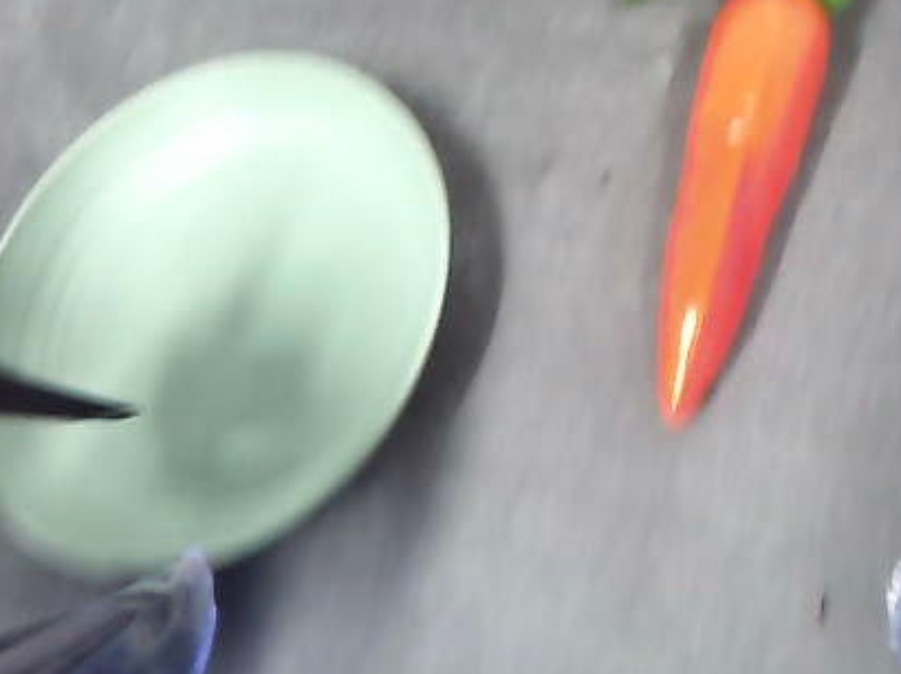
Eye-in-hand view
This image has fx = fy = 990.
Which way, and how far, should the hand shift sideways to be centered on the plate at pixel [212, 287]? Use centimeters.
Left: 13.5 centimeters

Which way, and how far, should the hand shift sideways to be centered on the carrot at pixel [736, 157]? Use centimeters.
Right: 5.6 centimeters

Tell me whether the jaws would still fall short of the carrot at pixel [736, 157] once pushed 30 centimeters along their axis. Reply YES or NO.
NO

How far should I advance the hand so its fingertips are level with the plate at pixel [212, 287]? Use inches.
About 10.4 inches

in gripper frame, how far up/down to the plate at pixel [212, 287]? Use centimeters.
Down: 2.9 centimeters

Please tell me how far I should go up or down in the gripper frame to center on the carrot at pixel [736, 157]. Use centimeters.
Up: 3.0 centimeters

